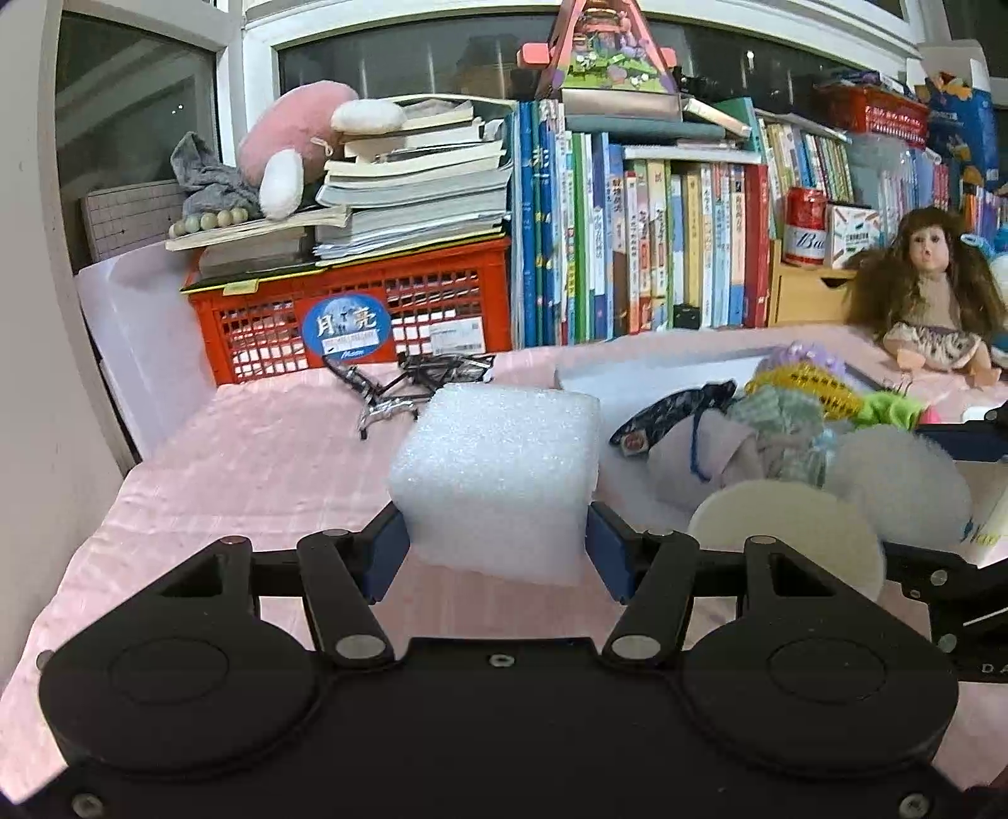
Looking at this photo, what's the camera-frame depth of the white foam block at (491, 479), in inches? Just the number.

5.3

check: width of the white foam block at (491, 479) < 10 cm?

yes

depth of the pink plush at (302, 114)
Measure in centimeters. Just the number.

40.6

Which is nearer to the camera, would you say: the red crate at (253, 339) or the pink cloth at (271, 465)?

pink cloth

